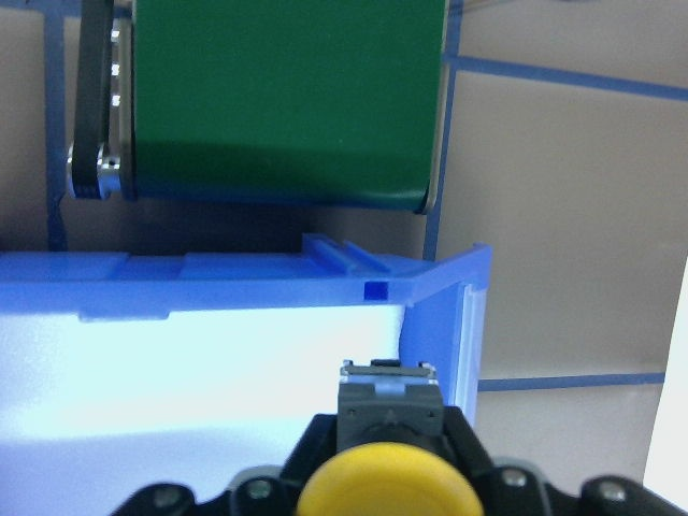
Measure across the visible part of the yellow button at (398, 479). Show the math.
Physical span ~ 3.6 cm
Endpoints: (310, 479), (466, 479)
Span in the image = 466 - 310 = 156 px
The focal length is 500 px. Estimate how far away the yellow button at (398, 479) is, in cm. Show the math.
Depth = focal length * physical span / span in the image = 500 * 3.6 / 156 = 11.5 cm
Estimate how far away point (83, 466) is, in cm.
30.8
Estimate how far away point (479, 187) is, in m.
0.35
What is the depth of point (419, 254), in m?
0.35
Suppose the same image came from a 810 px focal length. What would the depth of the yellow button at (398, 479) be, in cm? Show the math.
Depth = focal length * physical span / span in the image = 810 * 3.6 / 156 = 18.7 cm
